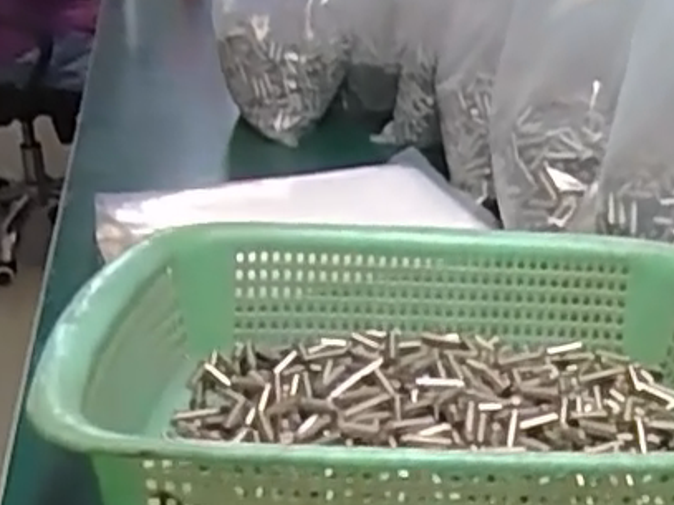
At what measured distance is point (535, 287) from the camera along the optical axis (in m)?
0.522

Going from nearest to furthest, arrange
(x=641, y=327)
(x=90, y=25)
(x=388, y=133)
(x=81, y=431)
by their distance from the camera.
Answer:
(x=81, y=431) < (x=641, y=327) < (x=388, y=133) < (x=90, y=25)

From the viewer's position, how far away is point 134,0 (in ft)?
5.855

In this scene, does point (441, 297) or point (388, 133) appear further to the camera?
point (388, 133)

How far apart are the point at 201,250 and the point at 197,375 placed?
63 mm

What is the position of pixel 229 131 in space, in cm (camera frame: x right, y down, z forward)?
(-10.9, -12.6, 106.8)

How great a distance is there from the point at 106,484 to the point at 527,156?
1.273 ft

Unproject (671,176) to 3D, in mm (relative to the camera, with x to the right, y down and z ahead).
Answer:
(184, -42, 534)

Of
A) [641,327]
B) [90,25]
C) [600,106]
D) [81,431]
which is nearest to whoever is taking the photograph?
[81,431]

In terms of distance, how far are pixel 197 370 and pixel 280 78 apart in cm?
45.8

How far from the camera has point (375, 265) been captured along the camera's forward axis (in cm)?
52.6

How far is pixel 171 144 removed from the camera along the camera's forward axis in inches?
45.25

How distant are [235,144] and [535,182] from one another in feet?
1.580

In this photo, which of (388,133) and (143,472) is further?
(388,133)

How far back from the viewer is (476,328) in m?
0.531

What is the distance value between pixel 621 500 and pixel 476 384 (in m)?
0.111

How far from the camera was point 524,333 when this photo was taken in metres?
0.532

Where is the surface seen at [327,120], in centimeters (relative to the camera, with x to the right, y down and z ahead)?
(-0.8, -12.7, 97.6)

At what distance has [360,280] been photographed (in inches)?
20.85

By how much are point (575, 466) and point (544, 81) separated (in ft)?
1.333

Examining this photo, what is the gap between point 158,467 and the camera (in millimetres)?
355

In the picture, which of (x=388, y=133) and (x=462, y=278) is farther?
(x=388, y=133)

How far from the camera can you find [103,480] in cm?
35.7
